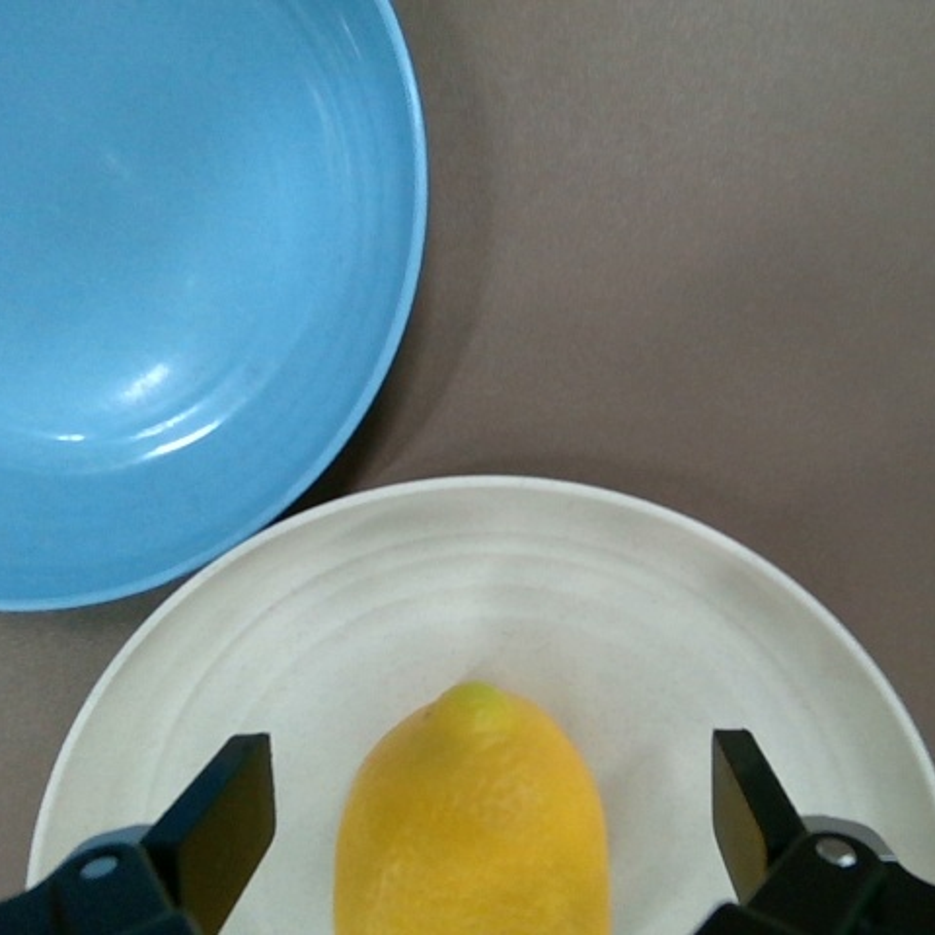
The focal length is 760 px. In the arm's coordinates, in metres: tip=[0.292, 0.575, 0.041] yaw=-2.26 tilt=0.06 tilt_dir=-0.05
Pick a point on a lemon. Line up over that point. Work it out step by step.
Lemon: at (474, 826)
Spot straight below the gripper: (492, 744)
Offset right in the image ≈ -0.002 m
Offset up in the image ≈ -0.007 m
Image right, in the arm's axes = (cos(yaw), sin(yaw)) = (cos(-2.26), sin(-2.26)) = (-0.636, -0.772)
Image up, in the arm's axes = (-sin(yaw), cos(yaw)) = (0.772, -0.636)
Move = offset right × image right + offset up × image up = -0.002 × (-0.636, -0.772) + (-0.007) × (0.772, -0.636) = (-0.004, 0.006) m
New position = tip + move = (0.292, 0.575) + (-0.004, 0.006) = (0.288, 0.581) m
Length of the move = √((-0.004)² + 0.006²) = 0.007 m
Lined up before moving (within 0.02 m)? 0.007 < 0.02, so yes
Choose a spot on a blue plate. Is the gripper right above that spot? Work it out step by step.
Blue plate: at (172, 193)
Spot straight below the gripper: (492, 744)
Offset right in the image ≈ -0.083 m
Offset up in the image ≈ 0.129 m
Image right, in the arm's axes = (cos(yaw), sin(yaw)) = (cos(-2.26), sin(-2.26)) = (-0.636, -0.772)
Image up, in the arm's axes = (-sin(yaw), cos(yaw)) = (0.772, -0.636)
Move = offset right × image right + offset up × image up = -0.083 × (-0.636, -0.772) + 0.129 × (0.772, -0.636) = (0.152, -0.018) m
New position = tip + move = (0.292, 0.575) + (0.152, -0.018) = (0.444, 0.557) m
Length of the move = √(0.152² + (-0.018)²) = 0.153 m
Lined up (within 0.02 m)? 0.153 ≥ 0.02, so no
